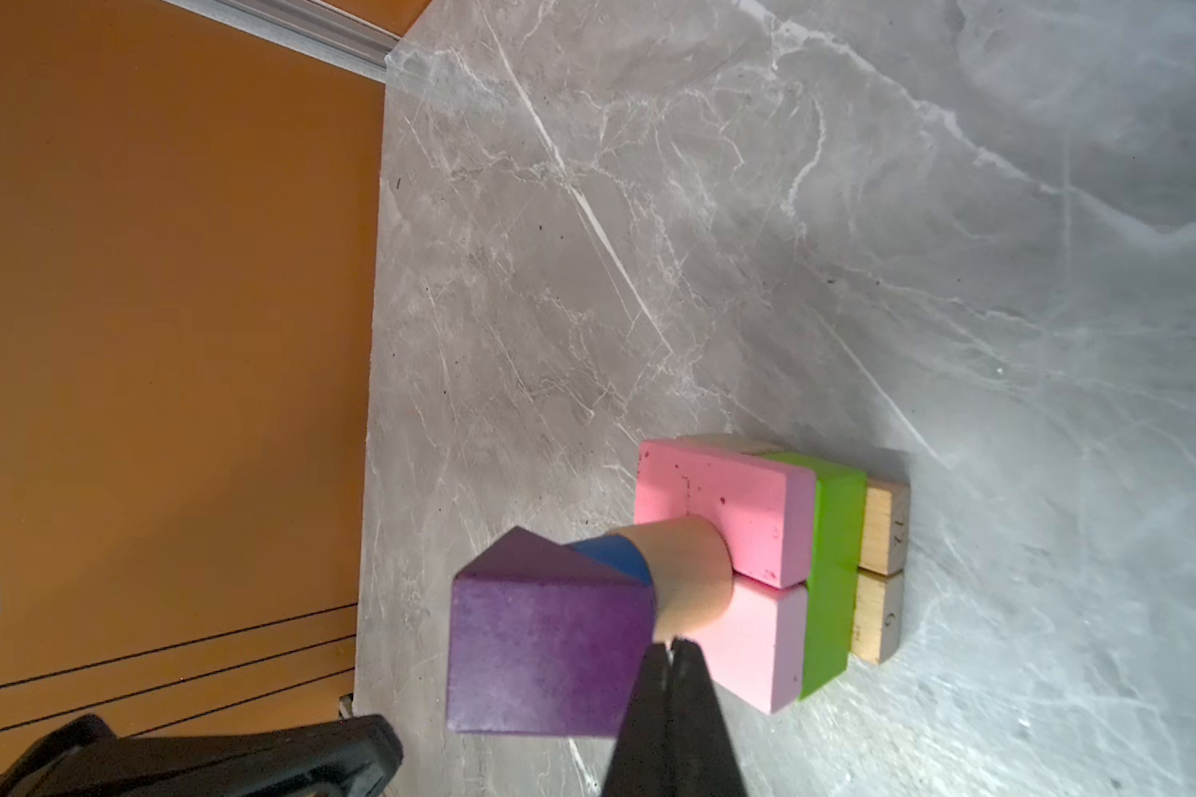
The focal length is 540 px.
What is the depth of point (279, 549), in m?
0.59
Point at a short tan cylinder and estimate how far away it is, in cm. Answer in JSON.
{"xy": [682, 545], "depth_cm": 14.4}
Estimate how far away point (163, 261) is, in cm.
52.5
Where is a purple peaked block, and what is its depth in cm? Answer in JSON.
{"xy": [548, 614], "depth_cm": 10.8}
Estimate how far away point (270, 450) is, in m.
0.58
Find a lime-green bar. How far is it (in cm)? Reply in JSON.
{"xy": [841, 482], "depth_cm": 16.0}
